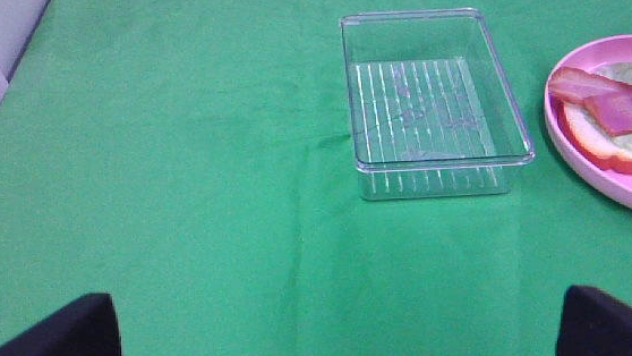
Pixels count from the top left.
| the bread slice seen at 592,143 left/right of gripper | right |
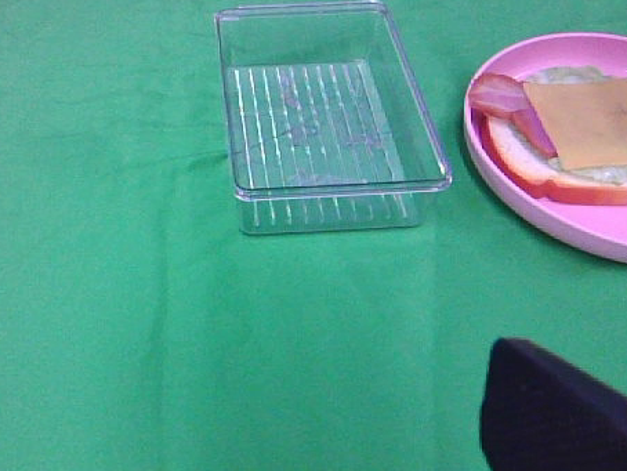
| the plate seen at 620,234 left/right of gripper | right |
